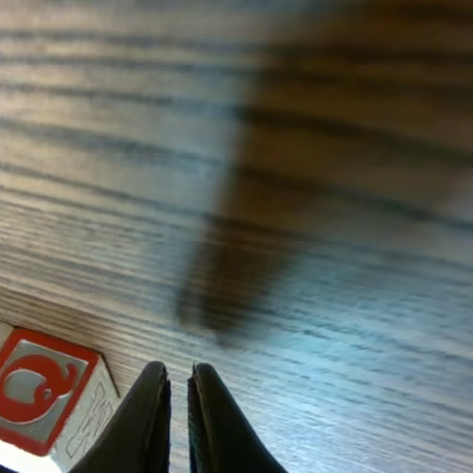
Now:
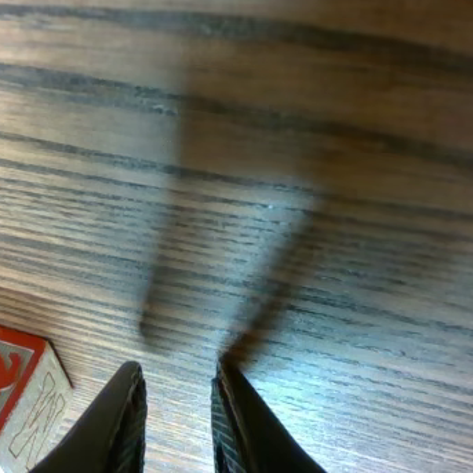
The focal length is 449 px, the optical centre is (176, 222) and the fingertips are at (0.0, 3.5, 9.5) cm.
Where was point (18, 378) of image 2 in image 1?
[74, 387]
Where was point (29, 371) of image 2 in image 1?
[84, 381]
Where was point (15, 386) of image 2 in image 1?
[72, 394]
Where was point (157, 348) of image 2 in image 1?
[188, 362]
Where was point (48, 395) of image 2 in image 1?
[99, 403]
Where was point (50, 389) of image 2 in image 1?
[100, 398]
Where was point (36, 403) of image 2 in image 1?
[89, 410]
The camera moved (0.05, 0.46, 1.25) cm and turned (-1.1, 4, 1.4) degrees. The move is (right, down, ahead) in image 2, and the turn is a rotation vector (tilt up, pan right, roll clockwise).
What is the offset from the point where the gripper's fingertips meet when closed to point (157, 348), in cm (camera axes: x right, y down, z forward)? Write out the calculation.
Same point in image 1: (188, 362)
Lens distortion: small
Corrected for the turn = (188, 362) rotated by (1.1, -4, -1.4) degrees = (160, 353)
Disparity in y = 353 - 348 = 5 px, too small to triangulate
Depth by eye ≈ 9.8 cm
Right of the camera = (x - centre x) · depth / focal length = (157 - 176) · 9.8 / 449 = -0.4 cm
Down from the camera = (y - centre y) · depth / focal length = (348 - 222) · 9.8 / 449 = 2.8 cm
From the fingertips = (right, down, depth) - fingertips = (-0.4, 2.8, 9.8) - (0.0, 3.5, 9.5) = (-0.4, -0.7, 0.3) cm
Would closing now pinch that exact spot? maybe
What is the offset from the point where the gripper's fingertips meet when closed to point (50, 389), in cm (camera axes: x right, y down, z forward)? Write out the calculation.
Same point in image 1: (100, 398)
Lens distortion: too large to triangulate
Depth by eye ≈ 11.6 cm
Right of the camera = (x - centre x) · depth / focal length = (50 - 176) · 11.6 / 449 = -3.3 cm
Down from the camera = (y - centre y) · depth / focal length = (389 - 222) · 11.6 / 449 = 4.3 cm
From the fingertips = (right, down, depth) - fingertips = (-3.3, 4.3, 11.6) - (0.0, 3.5, 9.5) = (-3.3, 0.8, 2.1) cm
Would closing now pinch that exact spot? no
